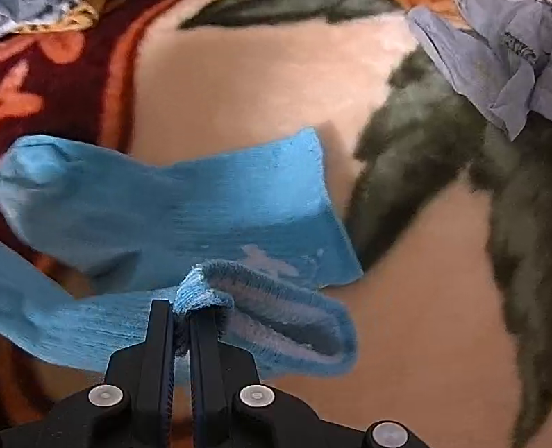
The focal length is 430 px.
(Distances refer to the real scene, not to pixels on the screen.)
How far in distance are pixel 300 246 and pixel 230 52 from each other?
178mm

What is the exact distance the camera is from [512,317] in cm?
23.2

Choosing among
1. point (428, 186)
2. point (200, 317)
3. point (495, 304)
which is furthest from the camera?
point (428, 186)

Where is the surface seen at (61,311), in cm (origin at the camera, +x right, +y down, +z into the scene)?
(-8.7, 3.8, 15.8)

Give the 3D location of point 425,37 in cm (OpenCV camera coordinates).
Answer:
(12.8, -14.6, 30.9)

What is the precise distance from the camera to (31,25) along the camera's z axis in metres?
0.358

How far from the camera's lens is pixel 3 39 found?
0.373 m

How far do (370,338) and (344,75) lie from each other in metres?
0.191

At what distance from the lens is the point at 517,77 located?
0.250 m

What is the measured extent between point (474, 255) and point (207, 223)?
169 millimetres

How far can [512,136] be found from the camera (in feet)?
0.882

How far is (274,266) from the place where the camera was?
0.245 m

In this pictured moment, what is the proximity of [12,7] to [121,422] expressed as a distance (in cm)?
44.0

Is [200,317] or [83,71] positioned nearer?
[200,317]

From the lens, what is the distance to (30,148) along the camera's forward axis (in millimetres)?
274

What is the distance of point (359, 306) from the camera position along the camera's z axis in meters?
0.240

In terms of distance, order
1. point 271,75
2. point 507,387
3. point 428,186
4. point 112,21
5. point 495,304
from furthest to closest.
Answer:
point 112,21, point 271,75, point 428,186, point 495,304, point 507,387

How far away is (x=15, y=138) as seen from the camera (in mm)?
302

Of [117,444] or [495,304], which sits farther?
[495,304]

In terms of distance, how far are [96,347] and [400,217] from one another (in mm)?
192

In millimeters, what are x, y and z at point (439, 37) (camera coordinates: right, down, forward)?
(138, -144, 304)

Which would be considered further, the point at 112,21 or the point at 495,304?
the point at 112,21

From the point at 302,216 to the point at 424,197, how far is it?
0.084 m
